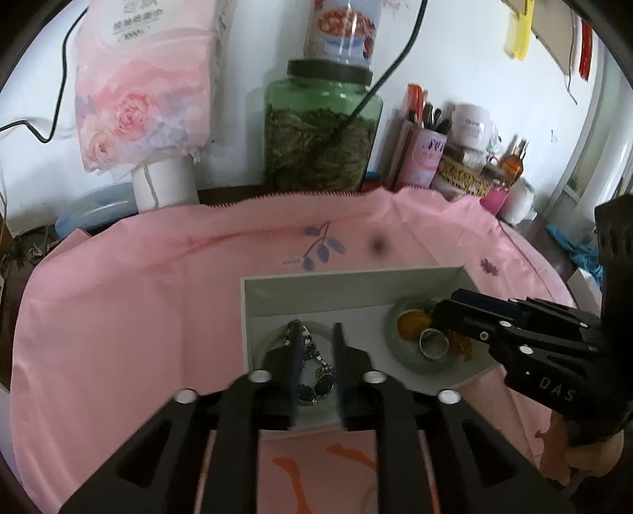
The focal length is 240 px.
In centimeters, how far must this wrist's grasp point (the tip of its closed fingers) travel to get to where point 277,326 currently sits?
5.1

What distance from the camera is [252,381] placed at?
0.246 feet

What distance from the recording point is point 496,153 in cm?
32.5

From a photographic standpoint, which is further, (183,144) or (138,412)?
(183,144)

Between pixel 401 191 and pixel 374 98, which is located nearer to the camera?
pixel 374 98

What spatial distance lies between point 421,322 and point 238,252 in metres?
0.163

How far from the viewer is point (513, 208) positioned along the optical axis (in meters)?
0.360

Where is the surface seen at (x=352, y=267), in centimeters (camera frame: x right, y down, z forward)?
(3.3, -0.1, 22.9)

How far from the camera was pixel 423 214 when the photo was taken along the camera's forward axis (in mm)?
308

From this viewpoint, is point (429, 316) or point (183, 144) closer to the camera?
point (183, 144)

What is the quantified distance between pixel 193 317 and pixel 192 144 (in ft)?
0.448

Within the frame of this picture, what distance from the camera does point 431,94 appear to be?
0.259m

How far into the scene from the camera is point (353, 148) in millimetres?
218

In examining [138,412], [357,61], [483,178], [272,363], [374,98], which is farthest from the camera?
[483,178]

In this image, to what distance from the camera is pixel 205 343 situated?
0.155m

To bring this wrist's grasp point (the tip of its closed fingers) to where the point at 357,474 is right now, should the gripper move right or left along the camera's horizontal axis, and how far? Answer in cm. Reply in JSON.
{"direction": "right", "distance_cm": 2.6}

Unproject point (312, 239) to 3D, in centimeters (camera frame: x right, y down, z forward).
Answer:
(-0.5, -3.0, 24.2)

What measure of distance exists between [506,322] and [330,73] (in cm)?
22.6

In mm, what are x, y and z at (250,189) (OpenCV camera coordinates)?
(-89, -104, 302)

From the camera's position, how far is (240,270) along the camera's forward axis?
0.198 m

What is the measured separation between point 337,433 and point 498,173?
0.385 meters

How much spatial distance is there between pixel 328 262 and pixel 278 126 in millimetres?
140

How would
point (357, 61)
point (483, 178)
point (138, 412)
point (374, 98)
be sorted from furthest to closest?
point (483, 178) → point (374, 98) → point (357, 61) → point (138, 412)

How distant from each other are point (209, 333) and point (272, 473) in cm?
10.6

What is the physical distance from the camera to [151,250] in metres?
0.186

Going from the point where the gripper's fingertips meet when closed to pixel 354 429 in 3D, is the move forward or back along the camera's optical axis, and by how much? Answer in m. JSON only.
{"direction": "back", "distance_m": 0.066}

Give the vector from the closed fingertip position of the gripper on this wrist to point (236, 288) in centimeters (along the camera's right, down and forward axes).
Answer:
(-6.5, -1.9, 5.7)
